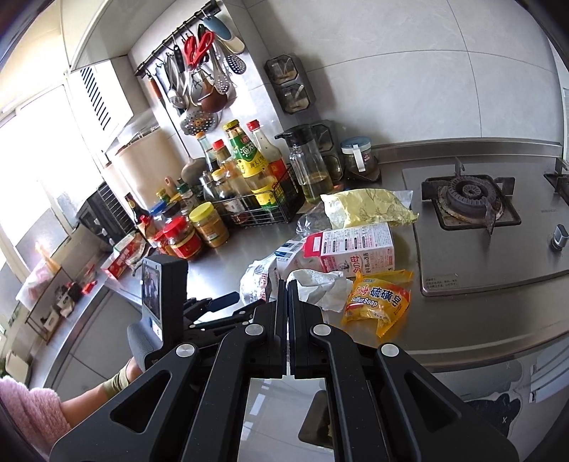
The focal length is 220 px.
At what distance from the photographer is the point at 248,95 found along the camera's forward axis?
1.660ft

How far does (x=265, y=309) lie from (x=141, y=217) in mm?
672

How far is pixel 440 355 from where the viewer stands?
18.4 cm

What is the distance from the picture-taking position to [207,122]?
0.572 metres

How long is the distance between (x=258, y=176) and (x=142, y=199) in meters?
0.500

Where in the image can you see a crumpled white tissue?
(319, 286)

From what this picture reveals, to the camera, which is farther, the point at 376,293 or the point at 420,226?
the point at 420,226

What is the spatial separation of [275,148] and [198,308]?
0.428m

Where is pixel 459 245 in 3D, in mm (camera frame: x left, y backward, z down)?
(-290, -275, 18)

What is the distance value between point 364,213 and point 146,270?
31.7cm

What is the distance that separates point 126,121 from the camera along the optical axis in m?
0.586

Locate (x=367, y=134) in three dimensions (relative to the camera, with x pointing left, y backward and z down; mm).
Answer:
(-258, -592, -308)

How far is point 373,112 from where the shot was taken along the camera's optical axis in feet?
1.771

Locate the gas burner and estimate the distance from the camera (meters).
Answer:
(469, 195), 0.317 meters

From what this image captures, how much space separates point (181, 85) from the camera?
18.66 inches

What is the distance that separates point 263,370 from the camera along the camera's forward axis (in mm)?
67

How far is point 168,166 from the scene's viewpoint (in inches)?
28.01

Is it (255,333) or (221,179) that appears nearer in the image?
(255,333)

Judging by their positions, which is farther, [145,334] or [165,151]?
[165,151]
